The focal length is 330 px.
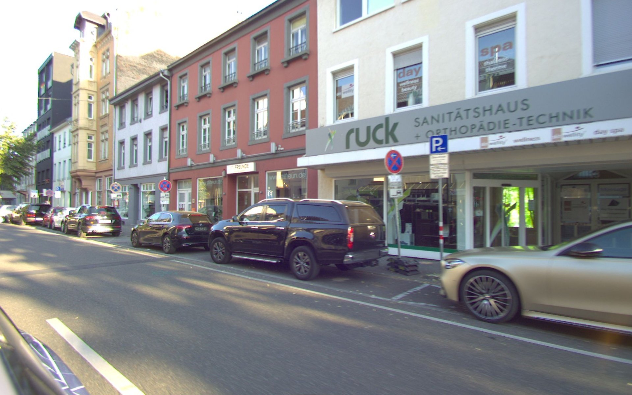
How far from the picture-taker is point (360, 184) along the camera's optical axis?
13016 mm

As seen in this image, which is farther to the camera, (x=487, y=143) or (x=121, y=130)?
(x=121, y=130)

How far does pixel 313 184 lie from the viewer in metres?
12.5

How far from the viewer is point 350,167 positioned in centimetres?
1084

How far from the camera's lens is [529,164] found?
7928mm

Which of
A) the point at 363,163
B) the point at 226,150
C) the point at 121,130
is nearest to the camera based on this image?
the point at 363,163

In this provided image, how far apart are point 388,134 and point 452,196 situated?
15.9 meters

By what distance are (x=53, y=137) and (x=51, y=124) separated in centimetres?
171

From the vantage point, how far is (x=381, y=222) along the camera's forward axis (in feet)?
24.9

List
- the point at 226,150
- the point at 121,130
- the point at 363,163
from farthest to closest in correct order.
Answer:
1. the point at 121,130
2. the point at 226,150
3. the point at 363,163

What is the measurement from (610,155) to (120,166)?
28524 millimetres

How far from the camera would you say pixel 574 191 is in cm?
1169

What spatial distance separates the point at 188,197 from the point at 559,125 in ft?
58.0

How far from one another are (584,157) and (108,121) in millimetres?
31006

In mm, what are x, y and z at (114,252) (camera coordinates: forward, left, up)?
(11181, 6685, -1874)

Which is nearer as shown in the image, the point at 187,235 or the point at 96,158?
the point at 187,235

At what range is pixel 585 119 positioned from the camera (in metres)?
6.41

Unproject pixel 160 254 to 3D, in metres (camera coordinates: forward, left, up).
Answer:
(11.13, 5.10, -1.91)

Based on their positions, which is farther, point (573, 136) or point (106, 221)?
point (106, 221)

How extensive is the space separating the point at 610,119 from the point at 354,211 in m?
5.81

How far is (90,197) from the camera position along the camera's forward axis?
96.4 feet

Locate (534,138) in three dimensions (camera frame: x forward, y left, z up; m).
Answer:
(6.89, -4.70, 1.17)

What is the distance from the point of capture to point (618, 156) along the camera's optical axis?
21.9 feet
